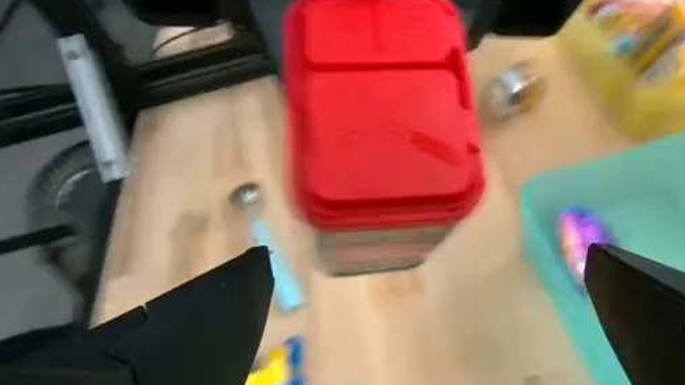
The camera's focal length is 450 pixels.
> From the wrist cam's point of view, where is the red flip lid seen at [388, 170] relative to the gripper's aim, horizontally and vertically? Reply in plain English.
Lining the jaws up with the red flip lid seen at [388, 170] requires a translation of 0.5 inches left and 1.0 inches up.
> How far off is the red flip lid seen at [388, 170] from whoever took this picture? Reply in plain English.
The distance from the camera to the red flip lid seen at [388, 170] comes out to 4.0 inches.
